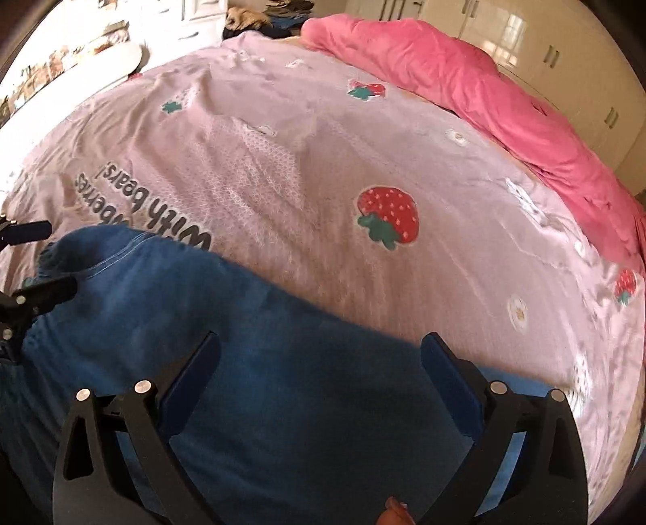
* **deeper object, the spot at pixel (115,190) vs the spot at pixel (361,433):** The spot at pixel (115,190)
* **range the rumpled pink duvet at pixel (464,81) to the spot at pixel (342,115):** 35.1 cm
